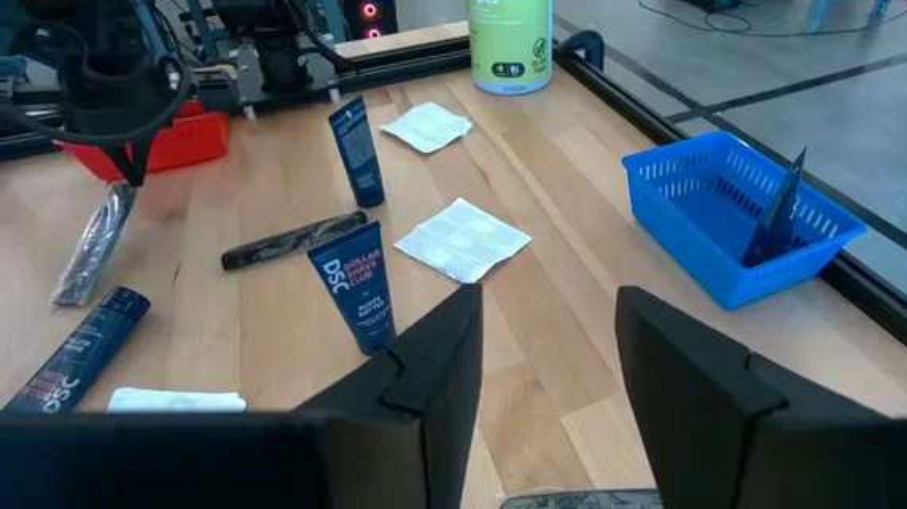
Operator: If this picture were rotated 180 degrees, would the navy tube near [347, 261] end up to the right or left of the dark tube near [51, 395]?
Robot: left
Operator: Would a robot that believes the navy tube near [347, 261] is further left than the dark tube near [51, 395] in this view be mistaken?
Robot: yes
